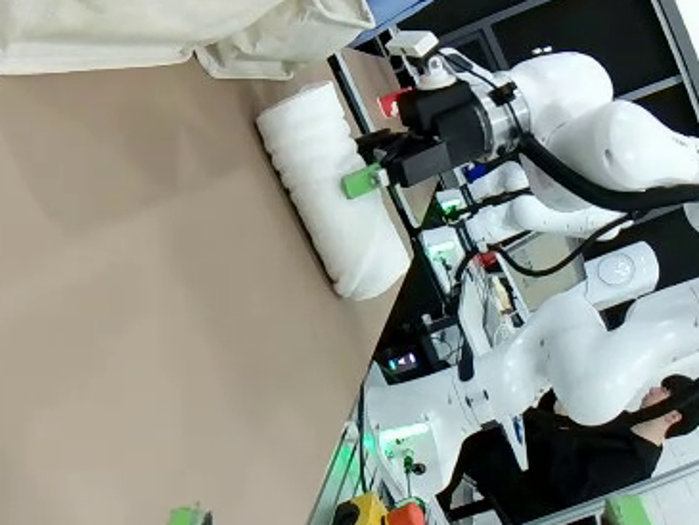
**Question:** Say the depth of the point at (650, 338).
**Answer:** About 86.5 centimeters.

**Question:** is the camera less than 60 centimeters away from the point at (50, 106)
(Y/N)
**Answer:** Y.

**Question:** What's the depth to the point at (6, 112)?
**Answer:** About 31.4 centimeters.

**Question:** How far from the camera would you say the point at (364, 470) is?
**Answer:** About 94.0 centimeters.

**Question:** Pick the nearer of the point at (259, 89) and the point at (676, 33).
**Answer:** The point at (259, 89).

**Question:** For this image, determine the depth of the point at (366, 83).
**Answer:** About 224.3 centimeters.

